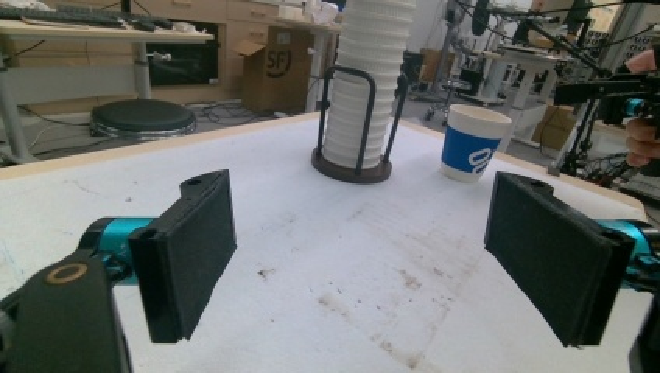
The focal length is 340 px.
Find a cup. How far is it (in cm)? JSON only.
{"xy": [477, 128], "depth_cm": 42.4}
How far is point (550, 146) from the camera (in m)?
3.12
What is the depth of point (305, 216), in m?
0.33
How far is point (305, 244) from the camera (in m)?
0.29
